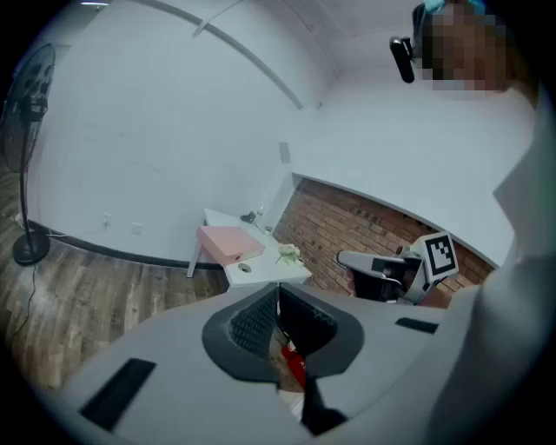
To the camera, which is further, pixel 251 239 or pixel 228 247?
pixel 251 239

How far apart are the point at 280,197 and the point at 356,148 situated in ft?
2.861

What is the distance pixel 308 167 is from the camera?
47.84 inches

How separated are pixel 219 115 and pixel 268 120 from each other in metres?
0.479

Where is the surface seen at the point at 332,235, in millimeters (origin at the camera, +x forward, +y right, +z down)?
(1060, 462, 125)

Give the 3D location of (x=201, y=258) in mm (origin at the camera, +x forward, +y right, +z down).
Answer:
(1316, -839, 416)

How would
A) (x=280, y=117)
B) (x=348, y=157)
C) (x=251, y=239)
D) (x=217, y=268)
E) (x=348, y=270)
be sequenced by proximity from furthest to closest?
(x=217, y=268), (x=280, y=117), (x=348, y=157), (x=251, y=239), (x=348, y=270)

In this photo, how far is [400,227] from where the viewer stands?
0.727m

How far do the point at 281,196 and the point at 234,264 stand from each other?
3.250 feet

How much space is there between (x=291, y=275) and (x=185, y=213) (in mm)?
1012

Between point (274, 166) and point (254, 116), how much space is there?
0.543 metres

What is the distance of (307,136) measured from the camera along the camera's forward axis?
4.342 ft

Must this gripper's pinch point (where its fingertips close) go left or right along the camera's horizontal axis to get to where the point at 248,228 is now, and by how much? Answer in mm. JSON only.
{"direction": "left", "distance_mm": 260}

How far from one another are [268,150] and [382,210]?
116.6 cm

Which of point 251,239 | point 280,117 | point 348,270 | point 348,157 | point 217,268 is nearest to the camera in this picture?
point 348,270

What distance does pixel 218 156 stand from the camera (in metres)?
0.995

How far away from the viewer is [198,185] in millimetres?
998

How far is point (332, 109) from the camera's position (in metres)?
1.155

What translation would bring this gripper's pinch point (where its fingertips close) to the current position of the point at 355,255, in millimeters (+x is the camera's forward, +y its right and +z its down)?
(80, 118, 1)

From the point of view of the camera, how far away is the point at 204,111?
0.764 meters

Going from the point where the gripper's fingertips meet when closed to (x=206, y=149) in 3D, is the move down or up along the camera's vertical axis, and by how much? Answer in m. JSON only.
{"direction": "up", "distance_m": 0.632}

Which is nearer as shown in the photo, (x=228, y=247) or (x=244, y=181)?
(x=228, y=247)

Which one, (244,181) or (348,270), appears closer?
(348,270)

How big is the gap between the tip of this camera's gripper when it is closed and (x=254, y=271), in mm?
533

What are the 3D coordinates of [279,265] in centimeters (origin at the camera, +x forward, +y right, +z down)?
(78.3, 1.1, 27.3)

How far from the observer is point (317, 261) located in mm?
1091

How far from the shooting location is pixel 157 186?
2.608 feet
